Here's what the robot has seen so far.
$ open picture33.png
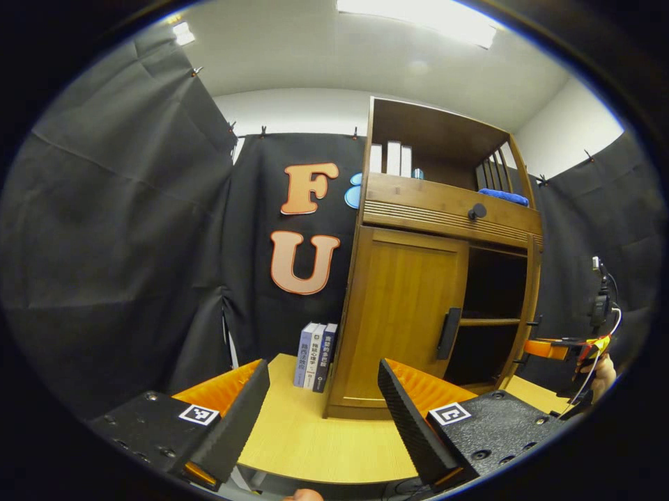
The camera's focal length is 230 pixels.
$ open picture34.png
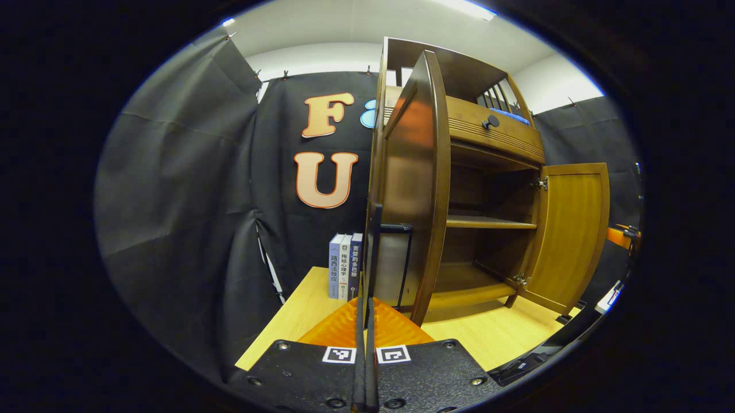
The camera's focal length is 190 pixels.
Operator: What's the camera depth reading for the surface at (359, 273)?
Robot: approx. 0.633 m
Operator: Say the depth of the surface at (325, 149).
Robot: approx. 0.890 m
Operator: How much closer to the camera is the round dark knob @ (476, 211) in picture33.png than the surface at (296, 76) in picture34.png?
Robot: 0.358 m
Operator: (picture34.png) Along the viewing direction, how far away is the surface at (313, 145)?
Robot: approx. 0.885 m
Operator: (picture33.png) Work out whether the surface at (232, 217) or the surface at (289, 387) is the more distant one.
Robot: the surface at (232, 217)
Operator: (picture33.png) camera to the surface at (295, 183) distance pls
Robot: approx. 1.079 m
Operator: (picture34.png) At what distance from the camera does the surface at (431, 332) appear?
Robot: approx. 0.410 m
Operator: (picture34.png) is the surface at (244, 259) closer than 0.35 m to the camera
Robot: no
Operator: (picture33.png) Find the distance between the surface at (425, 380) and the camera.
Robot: approx. 0.109 m
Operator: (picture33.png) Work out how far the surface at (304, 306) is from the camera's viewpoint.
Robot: approx. 1.050 m
